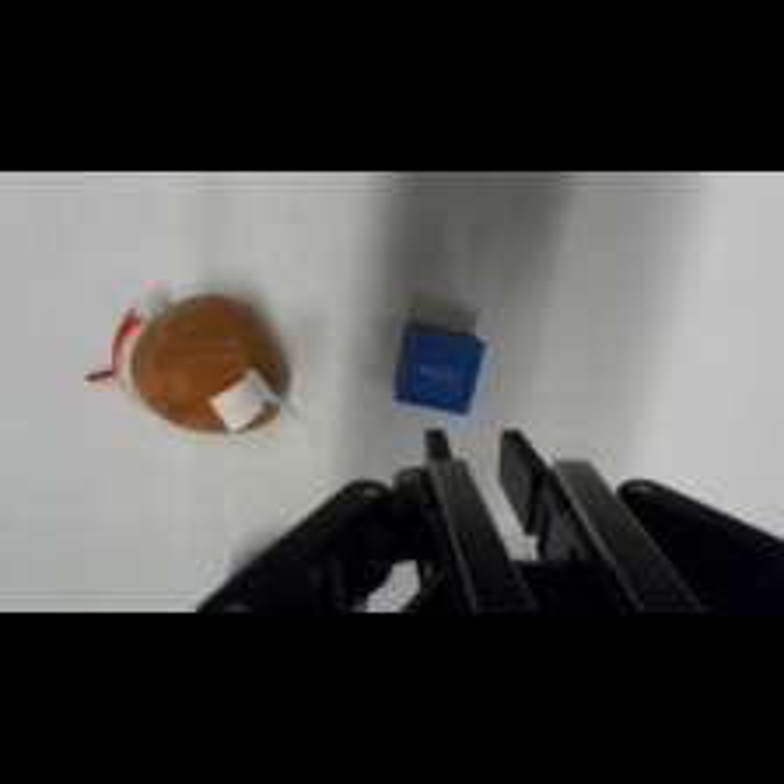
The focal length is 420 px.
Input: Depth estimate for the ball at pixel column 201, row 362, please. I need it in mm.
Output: 274 mm
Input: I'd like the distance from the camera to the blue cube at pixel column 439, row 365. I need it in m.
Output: 0.299 m
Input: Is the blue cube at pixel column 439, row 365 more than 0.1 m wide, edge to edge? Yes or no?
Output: no
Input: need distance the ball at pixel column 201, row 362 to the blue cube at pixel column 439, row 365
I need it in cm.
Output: 15.9 cm
